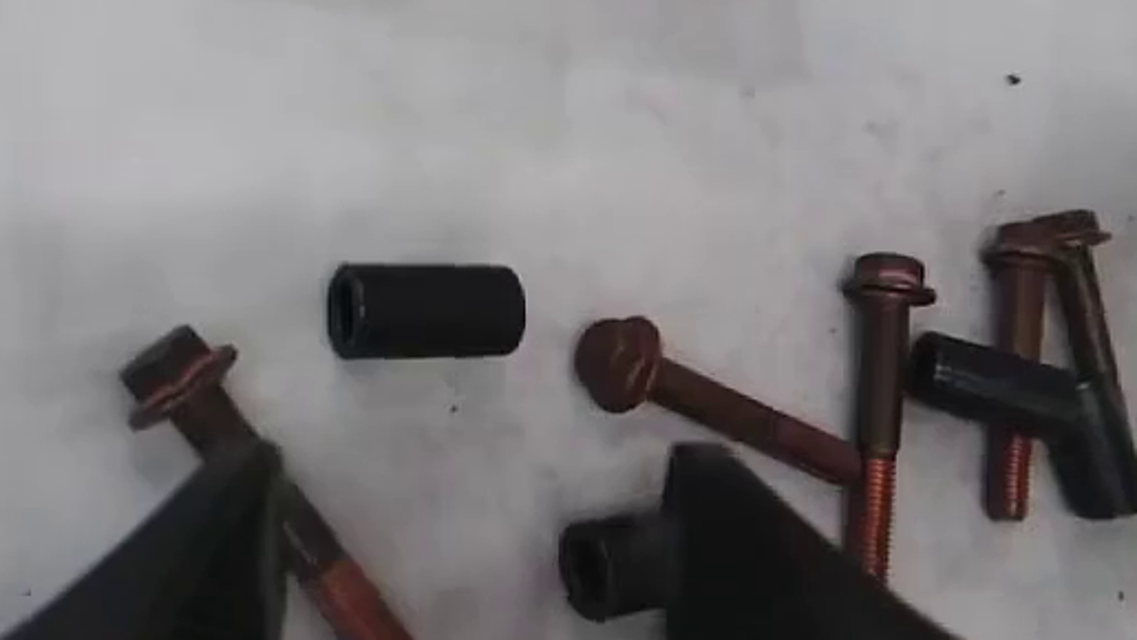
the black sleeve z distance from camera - 19.7 centimetres.
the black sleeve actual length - 3.7 centimetres.
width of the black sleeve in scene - 1.7 centimetres.
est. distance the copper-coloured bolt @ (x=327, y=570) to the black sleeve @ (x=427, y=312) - 4.8 centimetres.
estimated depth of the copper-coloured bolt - 18.7 centimetres.
